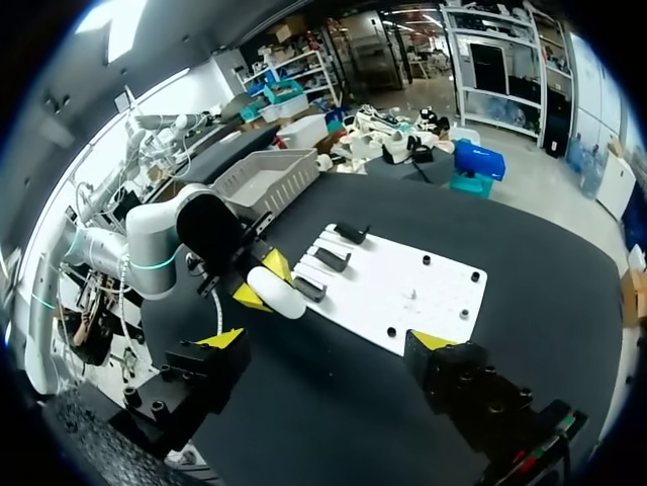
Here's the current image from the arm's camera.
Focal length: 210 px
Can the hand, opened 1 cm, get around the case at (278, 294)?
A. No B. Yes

A

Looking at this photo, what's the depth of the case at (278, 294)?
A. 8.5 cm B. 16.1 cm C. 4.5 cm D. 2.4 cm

B

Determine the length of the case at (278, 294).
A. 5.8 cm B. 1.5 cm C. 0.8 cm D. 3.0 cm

A

